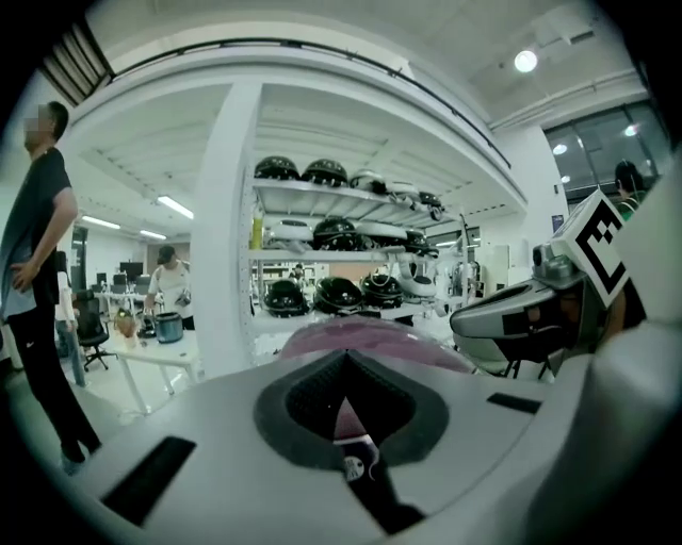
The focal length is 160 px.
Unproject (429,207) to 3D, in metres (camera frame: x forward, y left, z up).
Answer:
(1.223, -0.742, 0.544)

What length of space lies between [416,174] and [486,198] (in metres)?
2.040

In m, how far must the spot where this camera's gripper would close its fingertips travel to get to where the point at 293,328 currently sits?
0.872

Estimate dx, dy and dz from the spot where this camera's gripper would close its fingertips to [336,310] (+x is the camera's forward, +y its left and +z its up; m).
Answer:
(0.939, 0.052, -0.211)

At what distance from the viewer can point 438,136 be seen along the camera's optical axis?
1.175m

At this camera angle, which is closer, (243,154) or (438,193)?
(243,154)

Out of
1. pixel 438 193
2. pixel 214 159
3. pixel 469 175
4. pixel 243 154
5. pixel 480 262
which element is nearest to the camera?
pixel 214 159

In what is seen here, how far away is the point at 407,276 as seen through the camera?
1112 mm

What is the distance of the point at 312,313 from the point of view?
3.595ft

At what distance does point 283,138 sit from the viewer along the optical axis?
5.055 feet

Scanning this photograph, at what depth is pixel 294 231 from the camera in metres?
0.906

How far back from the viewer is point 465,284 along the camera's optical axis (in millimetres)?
1433

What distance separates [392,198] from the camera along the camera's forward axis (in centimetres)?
108.8

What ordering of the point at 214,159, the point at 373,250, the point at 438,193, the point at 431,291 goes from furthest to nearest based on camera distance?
the point at 438,193 → the point at 431,291 → the point at 373,250 → the point at 214,159

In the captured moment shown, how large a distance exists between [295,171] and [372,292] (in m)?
1.018

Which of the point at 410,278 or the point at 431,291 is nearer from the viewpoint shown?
the point at 410,278

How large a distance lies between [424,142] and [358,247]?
4.633 ft

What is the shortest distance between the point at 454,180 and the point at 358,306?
2.861 metres

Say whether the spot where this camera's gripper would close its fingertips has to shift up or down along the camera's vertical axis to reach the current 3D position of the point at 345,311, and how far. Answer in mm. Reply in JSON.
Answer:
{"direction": "down", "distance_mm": 214}

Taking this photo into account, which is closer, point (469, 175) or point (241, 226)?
point (241, 226)

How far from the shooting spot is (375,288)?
4.016 feet

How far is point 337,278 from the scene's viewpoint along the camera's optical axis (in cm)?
121.6

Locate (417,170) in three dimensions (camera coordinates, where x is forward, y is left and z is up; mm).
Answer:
(2178, -1177, 1587)

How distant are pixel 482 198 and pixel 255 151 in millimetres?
4380

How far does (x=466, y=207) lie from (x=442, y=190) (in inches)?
53.66

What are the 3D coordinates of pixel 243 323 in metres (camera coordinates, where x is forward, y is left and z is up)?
(0.793, 0.555, -0.294)

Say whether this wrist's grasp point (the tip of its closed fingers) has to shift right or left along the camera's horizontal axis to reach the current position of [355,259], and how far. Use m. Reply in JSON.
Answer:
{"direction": "right", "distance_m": 0.071}
